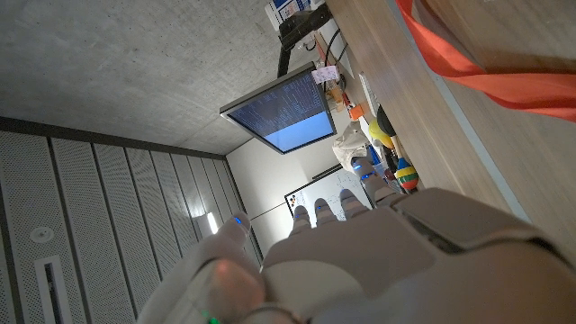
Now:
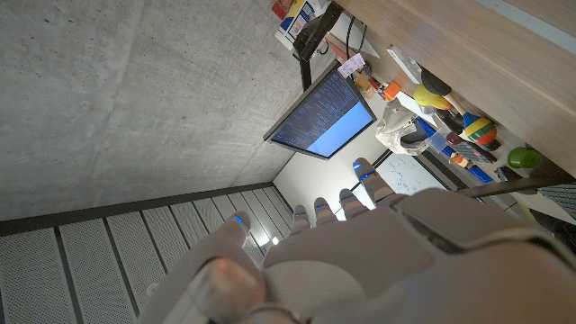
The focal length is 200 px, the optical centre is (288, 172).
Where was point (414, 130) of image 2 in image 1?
[364, 154]
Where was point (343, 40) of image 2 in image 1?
[327, 46]
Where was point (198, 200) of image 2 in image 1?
[132, 148]
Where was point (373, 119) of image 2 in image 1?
[334, 132]
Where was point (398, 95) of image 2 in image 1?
[360, 119]
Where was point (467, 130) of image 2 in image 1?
[399, 172]
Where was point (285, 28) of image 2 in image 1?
[277, 5]
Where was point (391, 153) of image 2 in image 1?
[341, 168]
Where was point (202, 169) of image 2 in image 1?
[145, 116]
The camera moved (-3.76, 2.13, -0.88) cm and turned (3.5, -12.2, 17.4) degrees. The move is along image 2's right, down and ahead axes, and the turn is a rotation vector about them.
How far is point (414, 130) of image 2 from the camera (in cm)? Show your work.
Match in image 1: (364, 154)
Lens distortion: small
With the camera's turn undone = (364, 154) rotated by (-3.5, 12.2, -17.4) degrees = (408, 134)
Disparity in x = 408 - 414 = -6 px, too small to triangulate
Depth ≈ 139.8 cm
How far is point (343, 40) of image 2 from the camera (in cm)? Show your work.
Match in image 1: (327, 46)
Lens distortion: small, but non-square pixels can throw off triangulation
Depth ≈ 98.3 cm
